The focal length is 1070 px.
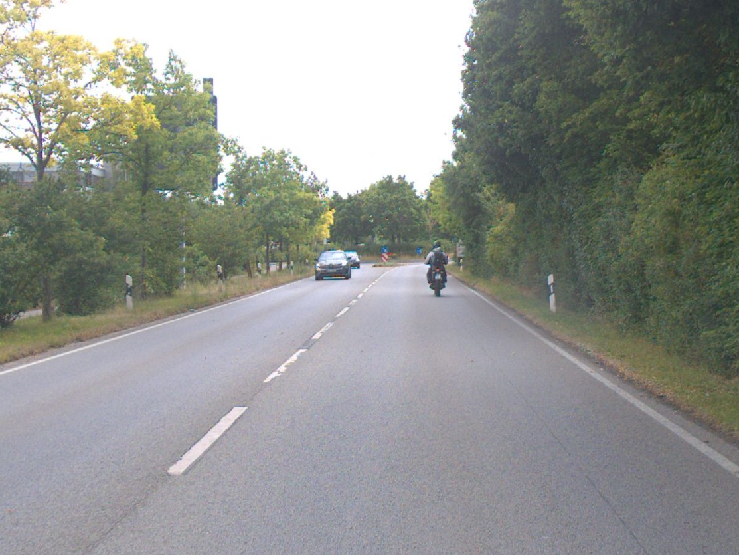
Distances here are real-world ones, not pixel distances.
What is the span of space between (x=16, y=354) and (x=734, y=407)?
10.4m

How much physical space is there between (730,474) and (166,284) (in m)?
27.4

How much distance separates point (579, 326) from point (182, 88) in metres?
16.2

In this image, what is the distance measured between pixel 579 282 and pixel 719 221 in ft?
41.7

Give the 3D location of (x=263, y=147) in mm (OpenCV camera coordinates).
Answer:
(-6582, -7744, 67070)

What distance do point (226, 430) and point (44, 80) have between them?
15.9 metres

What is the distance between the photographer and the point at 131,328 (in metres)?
22.1

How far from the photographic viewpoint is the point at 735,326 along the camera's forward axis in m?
12.4

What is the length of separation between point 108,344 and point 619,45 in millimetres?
10860

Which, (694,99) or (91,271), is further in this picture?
(91,271)

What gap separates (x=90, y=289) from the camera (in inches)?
1035

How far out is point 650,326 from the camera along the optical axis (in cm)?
1722

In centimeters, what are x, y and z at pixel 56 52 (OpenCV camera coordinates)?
(-633, -434, 2200)

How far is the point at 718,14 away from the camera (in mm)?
10256

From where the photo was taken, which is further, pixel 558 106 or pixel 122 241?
pixel 122 241

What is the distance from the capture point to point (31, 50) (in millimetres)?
21280

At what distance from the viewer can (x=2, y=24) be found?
72.4 ft

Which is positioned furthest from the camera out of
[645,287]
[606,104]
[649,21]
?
[606,104]

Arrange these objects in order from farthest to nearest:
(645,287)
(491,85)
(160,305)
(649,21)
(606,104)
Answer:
(160,305) > (491,85) > (606,104) > (645,287) > (649,21)

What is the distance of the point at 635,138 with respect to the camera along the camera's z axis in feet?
60.5

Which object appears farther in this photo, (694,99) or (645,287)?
(645,287)

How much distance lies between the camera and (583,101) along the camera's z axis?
21.9 m

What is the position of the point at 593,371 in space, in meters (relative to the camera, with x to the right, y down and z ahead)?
(2.88, 1.14, 13.63)
